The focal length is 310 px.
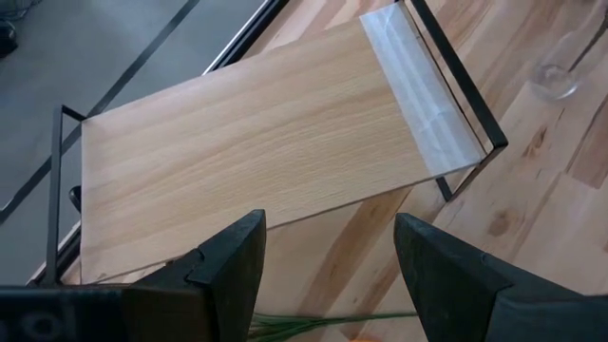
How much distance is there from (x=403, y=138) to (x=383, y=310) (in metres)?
0.220

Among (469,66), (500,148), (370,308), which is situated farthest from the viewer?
(469,66)

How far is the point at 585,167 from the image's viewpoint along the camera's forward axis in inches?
14.84

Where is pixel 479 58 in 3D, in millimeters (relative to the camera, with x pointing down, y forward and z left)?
(-171, 451, -257)

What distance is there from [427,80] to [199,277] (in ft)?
0.962

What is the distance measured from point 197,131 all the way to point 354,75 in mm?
176

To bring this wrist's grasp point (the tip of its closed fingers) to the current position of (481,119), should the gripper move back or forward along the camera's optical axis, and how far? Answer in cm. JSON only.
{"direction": "forward", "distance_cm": 13.0}

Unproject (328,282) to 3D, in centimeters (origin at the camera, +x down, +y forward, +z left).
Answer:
(14.1, 39.8, -2.9)

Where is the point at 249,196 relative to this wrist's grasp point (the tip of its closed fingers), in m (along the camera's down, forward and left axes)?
(0.002, 0.184, 0.064)

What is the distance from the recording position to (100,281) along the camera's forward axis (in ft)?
0.985

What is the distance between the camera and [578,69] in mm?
417

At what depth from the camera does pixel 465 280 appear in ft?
0.220

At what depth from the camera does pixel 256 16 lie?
0.548 meters

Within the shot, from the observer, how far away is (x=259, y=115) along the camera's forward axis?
0.320 metres

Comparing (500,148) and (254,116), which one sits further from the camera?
(254,116)

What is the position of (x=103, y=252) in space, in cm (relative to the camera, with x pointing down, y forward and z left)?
(7.9, 30.6, 20.3)

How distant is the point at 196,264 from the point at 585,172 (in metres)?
0.482

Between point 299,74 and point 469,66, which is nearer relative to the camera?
point 299,74

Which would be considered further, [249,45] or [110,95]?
[110,95]

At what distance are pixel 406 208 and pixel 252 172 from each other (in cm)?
21.8

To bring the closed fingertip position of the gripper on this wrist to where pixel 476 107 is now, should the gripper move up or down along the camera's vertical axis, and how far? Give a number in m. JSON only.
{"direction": "up", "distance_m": 0.072}

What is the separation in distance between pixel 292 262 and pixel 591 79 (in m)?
0.471

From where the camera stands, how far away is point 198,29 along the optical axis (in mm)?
1744

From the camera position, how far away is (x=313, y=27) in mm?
531

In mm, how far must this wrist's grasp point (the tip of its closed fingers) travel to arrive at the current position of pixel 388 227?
315

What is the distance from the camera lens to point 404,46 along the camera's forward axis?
31.2 centimetres

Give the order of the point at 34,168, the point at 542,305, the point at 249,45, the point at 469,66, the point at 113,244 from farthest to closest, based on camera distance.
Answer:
the point at 34,168
the point at 249,45
the point at 469,66
the point at 113,244
the point at 542,305
